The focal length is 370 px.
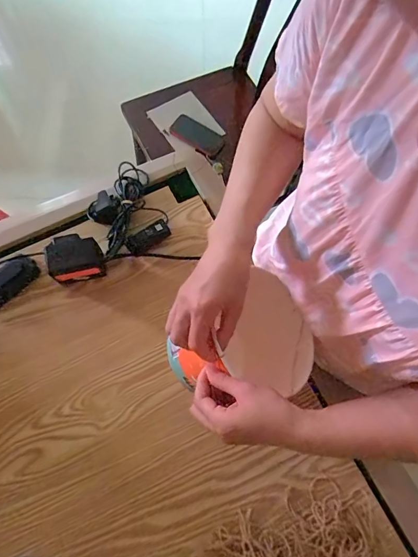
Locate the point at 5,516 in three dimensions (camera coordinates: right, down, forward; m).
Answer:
(-0.280, 0.328, 0.504)

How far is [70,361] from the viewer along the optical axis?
1.885 feet

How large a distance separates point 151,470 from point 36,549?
0.178m

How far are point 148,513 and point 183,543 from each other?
2.39 inches

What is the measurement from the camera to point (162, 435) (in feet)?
1.796

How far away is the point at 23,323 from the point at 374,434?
1.700ft

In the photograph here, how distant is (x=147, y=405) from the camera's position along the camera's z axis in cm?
55.9

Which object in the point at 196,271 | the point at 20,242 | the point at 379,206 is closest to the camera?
the point at 379,206

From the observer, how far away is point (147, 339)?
0.592m

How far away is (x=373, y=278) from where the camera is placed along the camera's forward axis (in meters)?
0.333

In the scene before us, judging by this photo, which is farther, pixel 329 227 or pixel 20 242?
pixel 20 242

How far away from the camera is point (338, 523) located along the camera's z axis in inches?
20.39

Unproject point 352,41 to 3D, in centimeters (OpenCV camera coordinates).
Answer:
(10.0, -16.6, 26.2)

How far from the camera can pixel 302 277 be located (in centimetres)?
43.4

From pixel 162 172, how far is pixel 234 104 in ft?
1.978

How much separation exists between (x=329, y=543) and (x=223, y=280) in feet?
1.326

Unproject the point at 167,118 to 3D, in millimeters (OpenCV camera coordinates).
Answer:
(-126, -479, 1106)

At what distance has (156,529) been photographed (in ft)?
1.671

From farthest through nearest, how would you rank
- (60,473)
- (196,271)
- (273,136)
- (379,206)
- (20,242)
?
(20,242) → (60,473) → (273,136) → (196,271) → (379,206)

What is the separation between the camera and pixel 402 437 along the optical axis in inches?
14.48

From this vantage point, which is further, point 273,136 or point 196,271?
point 273,136

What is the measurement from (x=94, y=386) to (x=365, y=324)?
0.402m

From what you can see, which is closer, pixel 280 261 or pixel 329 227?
pixel 329 227
